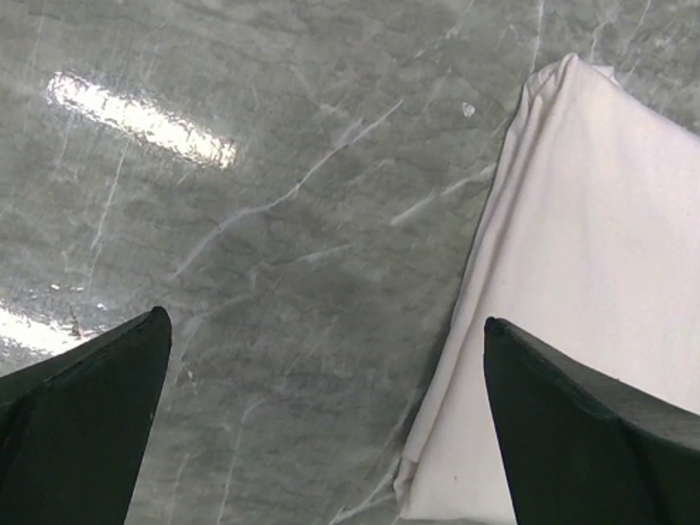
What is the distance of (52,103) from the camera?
21.9 centimetres

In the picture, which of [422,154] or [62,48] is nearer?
[62,48]

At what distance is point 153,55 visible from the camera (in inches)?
8.91

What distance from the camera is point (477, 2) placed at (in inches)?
10.27

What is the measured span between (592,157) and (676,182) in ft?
0.167

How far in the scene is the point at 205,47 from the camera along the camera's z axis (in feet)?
0.759

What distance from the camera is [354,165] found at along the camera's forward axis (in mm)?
255

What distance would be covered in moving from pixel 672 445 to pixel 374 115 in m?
0.210

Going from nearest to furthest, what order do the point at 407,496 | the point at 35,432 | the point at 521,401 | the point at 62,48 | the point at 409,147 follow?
the point at 35,432
the point at 521,401
the point at 62,48
the point at 409,147
the point at 407,496

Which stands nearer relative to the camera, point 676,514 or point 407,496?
point 676,514

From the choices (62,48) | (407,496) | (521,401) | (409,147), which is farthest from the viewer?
(407,496)

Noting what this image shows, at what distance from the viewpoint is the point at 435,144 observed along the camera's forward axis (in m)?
0.264

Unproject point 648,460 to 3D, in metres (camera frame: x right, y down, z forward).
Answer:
(0.037, 0.024, 0.068)

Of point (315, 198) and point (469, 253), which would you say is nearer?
point (315, 198)

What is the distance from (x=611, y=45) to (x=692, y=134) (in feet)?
0.203

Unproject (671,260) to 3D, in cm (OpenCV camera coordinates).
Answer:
(16.3, -0.1, 28.0)

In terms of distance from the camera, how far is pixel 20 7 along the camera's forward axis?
21.2 centimetres

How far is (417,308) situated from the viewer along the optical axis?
0.272 metres

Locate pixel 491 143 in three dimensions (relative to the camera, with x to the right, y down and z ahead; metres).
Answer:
(0.070, -0.059, 0.271)

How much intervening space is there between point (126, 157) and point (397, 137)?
0.120m

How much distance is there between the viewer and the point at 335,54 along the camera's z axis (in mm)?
246

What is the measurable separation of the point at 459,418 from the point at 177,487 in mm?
135

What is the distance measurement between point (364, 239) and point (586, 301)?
0.372 feet
